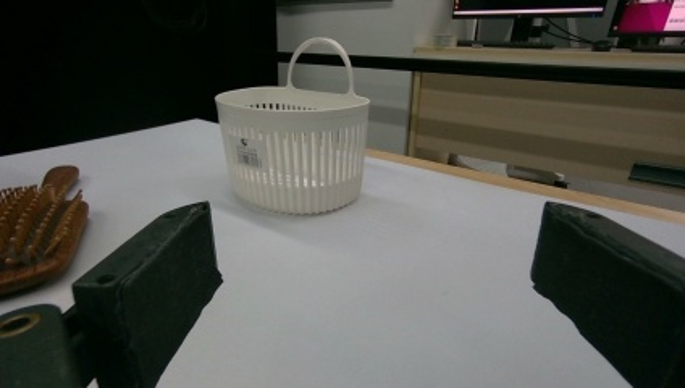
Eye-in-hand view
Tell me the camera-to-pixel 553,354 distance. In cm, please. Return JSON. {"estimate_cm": 19}
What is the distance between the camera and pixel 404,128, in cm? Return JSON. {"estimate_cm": 156}
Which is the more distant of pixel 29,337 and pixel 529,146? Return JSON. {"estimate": "pixel 529,146"}
